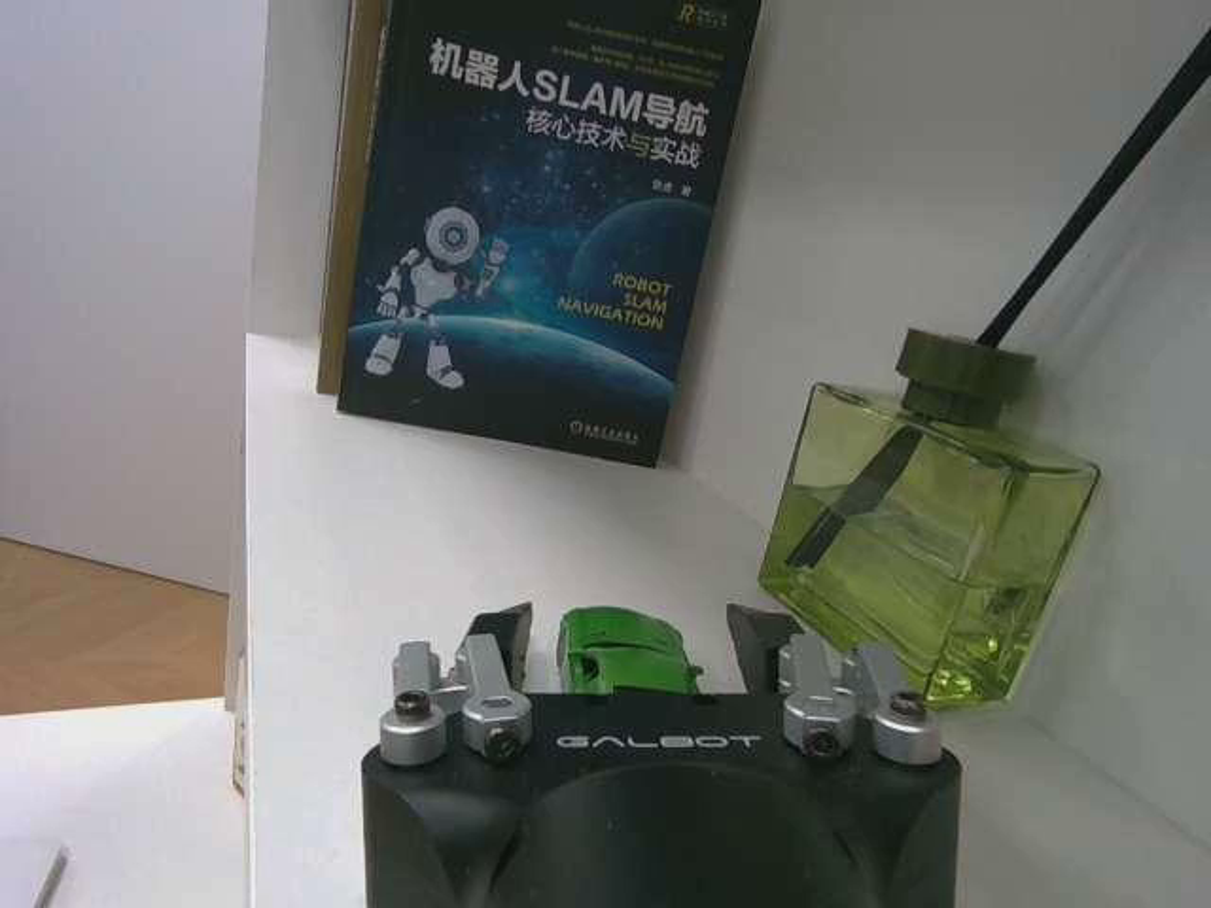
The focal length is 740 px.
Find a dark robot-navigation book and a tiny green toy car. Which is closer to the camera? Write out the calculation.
Dark robot-navigation book: pixel (540, 227), depth ~ 40.0 cm
Tiny green toy car: pixel (625, 655), depth ~ 19.3 cm
Depths: 19.3 < 40.0
Closer to the camera: tiny green toy car
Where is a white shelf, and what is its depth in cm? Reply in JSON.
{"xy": [407, 549], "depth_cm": 27.6}
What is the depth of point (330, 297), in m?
0.429
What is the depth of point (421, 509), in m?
0.312
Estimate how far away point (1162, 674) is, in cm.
21.2
